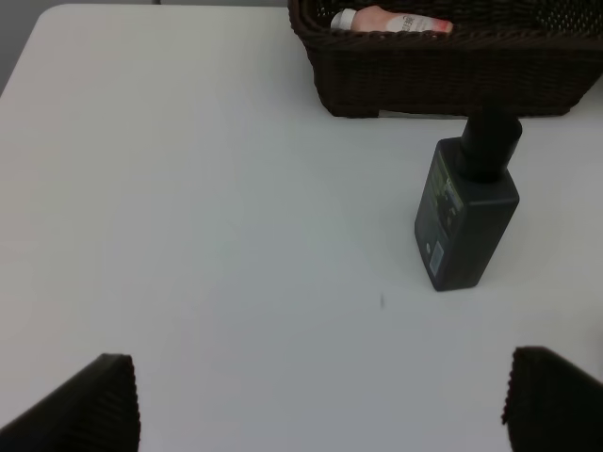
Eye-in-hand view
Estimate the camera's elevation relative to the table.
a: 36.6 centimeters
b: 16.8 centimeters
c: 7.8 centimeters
a: 36.6 centimeters
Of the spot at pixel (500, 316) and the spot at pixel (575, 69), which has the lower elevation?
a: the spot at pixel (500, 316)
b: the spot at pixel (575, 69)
a: the spot at pixel (500, 316)
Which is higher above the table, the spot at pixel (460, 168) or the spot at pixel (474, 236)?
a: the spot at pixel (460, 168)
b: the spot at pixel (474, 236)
a: the spot at pixel (460, 168)
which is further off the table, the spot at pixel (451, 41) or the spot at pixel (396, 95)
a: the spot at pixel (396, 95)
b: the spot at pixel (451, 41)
b: the spot at pixel (451, 41)
